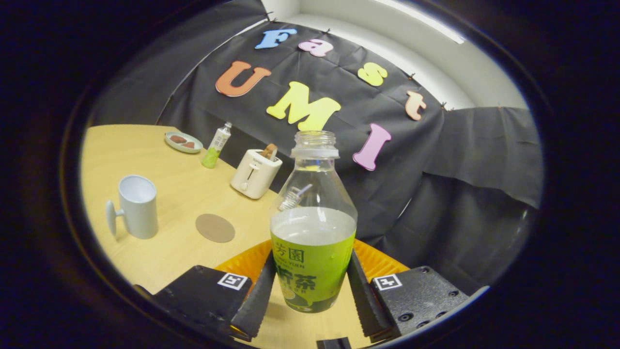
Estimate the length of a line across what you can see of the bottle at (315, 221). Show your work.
Actual size: about 5.7 cm
Endpoints: (270, 219), (356, 223)
Size in pixels = sqrt((356 - 270)^2 + (223 - 219)^2) = 86 px
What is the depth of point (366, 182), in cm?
88.3
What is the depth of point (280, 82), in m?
0.734
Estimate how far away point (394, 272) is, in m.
0.074
